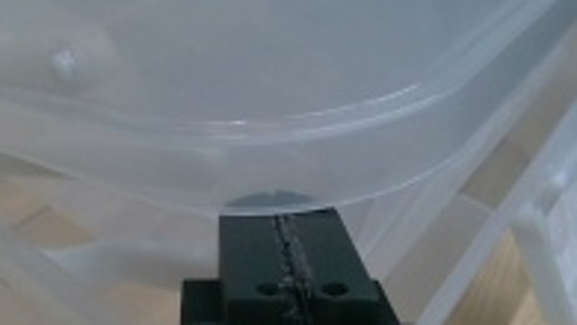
which farther the surface at x=306, y=267 or the surface at x=531, y=252 = The surface at x=531, y=252.
estimated 3D distance, the surface at x=306, y=166 to the surface at x=306, y=267 = 0.7 in.
the surface at x=554, y=249 camera distance = 8.6 in.
distance camera to the surface at x=306, y=166 = 3.9 in.
sensor-to-surface at x=495, y=317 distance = 11.5 in.
the surface at x=288, y=208 → the surface at x=495, y=317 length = 8.5 in.
the surface at x=288, y=208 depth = 4.2 in.
Distance (the surface at x=276, y=84, the surface at x=554, y=249) = 6.1 in.
